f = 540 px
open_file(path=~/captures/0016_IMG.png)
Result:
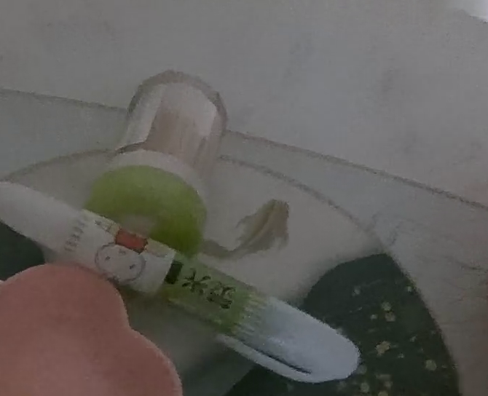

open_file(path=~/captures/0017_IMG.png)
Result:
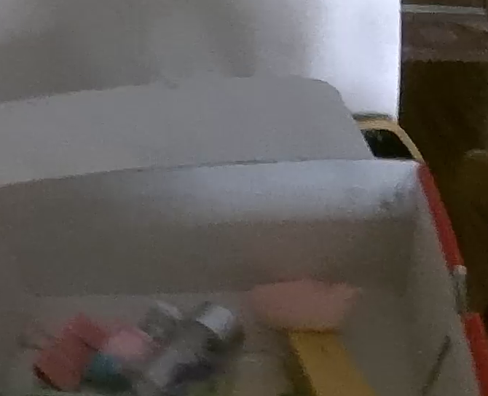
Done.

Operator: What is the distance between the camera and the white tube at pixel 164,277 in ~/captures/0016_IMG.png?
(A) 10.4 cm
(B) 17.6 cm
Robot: (B) 17.6 cm
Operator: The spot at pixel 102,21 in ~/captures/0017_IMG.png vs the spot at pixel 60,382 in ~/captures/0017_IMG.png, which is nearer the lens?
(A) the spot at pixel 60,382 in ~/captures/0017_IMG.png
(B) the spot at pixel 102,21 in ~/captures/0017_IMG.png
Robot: (A) the spot at pixel 60,382 in ~/captures/0017_IMG.png
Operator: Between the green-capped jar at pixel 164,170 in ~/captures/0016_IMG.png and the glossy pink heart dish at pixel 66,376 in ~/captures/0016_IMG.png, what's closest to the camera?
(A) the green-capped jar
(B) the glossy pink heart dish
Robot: (B) the glossy pink heart dish
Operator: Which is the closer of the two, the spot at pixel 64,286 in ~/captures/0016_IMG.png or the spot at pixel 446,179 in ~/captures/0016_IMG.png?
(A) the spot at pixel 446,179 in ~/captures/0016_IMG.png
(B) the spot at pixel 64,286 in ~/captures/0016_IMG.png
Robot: (B) the spot at pixel 64,286 in ~/captures/0016_IMG.png
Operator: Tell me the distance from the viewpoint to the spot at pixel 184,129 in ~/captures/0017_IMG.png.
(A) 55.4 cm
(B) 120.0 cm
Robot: (A) 55.4 cm
